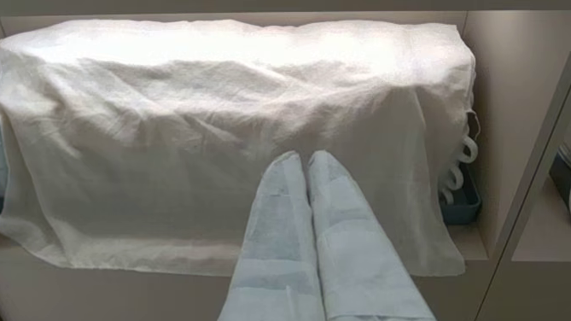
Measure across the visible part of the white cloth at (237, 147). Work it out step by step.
Real size ≈ 67.4 cm
Edge pixels: (5, 146), (460, 149)
Apparent size = sqrt((460 - 5)^2 + (149 - 146)^2) = 455 px
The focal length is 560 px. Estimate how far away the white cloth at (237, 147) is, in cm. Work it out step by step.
Depth = focal length * real size / apparent size = 560 * 67.4 / 455 = 83.0 cm
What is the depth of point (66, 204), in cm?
86.9
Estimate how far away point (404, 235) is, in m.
0.820
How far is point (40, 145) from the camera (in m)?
0.835
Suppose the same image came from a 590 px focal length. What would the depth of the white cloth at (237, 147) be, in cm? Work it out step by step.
Depth = focal length * real size / apparent size = 590 * 67.4 / 455 = 87.4 cm
